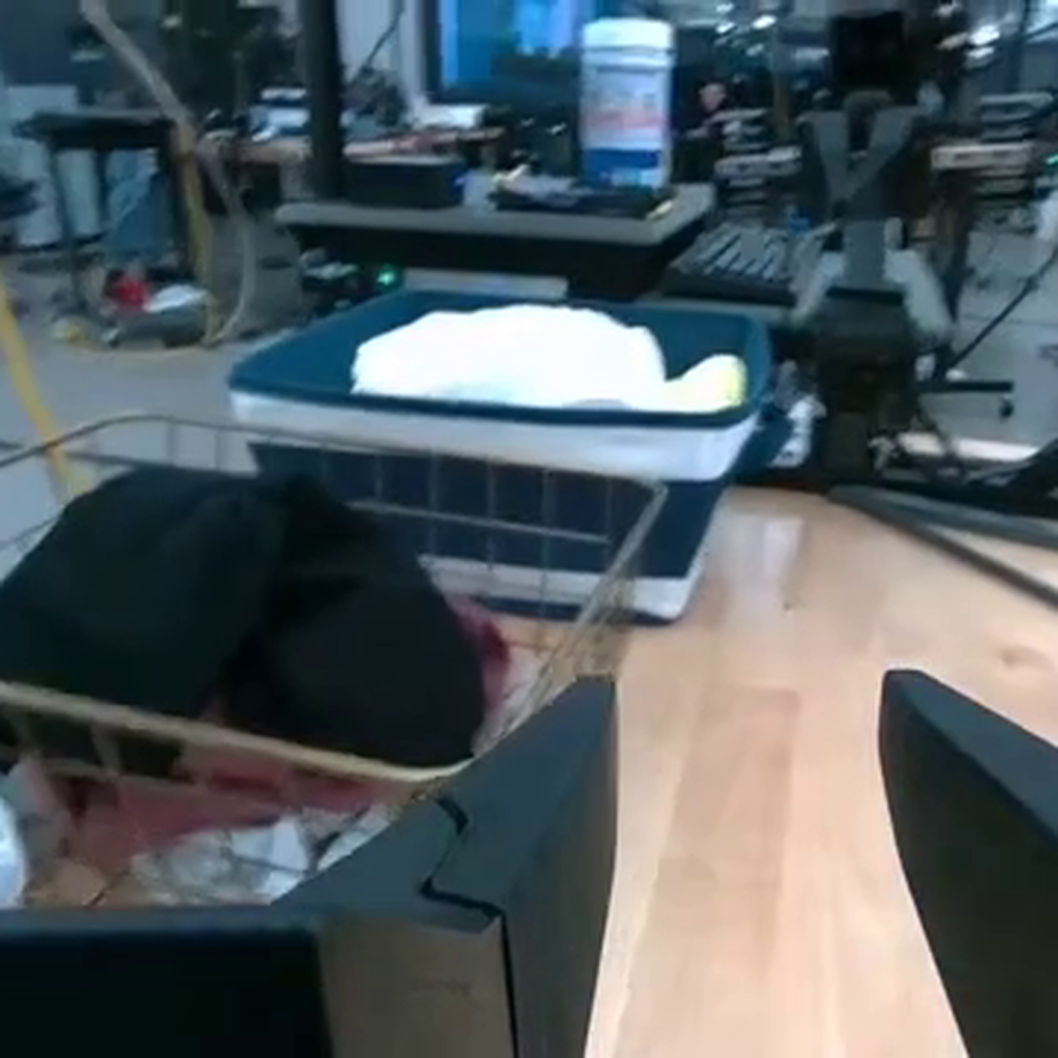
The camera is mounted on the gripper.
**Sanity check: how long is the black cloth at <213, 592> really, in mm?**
151 millimeters

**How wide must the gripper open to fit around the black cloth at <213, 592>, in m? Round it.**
0.08 meters

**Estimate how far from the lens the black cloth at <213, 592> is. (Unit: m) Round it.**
0.31 meters

